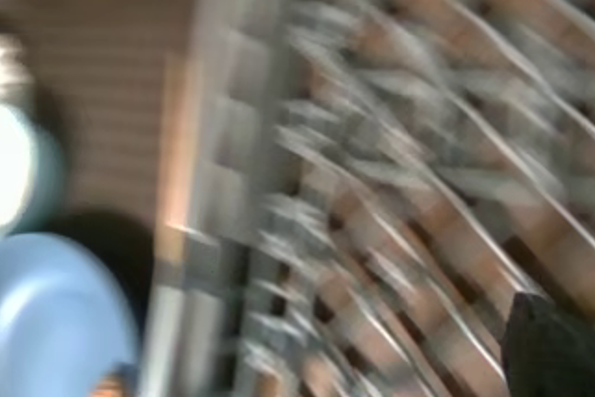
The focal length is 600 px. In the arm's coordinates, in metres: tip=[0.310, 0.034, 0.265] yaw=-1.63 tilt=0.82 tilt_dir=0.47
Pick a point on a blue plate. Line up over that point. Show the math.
Blue plate: pixel (37, 334)
Spot straight below the gripper: (464, 307)
Error right in the image ≈ -0.316 m
Error up in the image ≈ -0.028 m
Image right, in the arm's axes = (cos(yaw), sin(yaw)) = (cos(-1.63), sin(-1.63)) = (-0.059, -0.998)
Image up, in the arm's axes = (-sin(yaw), cos(yaw)) = (0.998, -0.059)
Move = error right × image right + error up × image up = -0.316 × (-0.059, -0.998) + (-0.028) × (0.998, -0.059) = (-0.009, 0.317) m
Target = tip + move = (0.310, 0.034) + (-0.009, 0.317) = (0.301, 0.351) m
Length of the move = √((-0.009)² + 0.317²) = 0.317 m
Lined up before moving (within 0.02 m)? 0.317 ≥ 0.02, so no
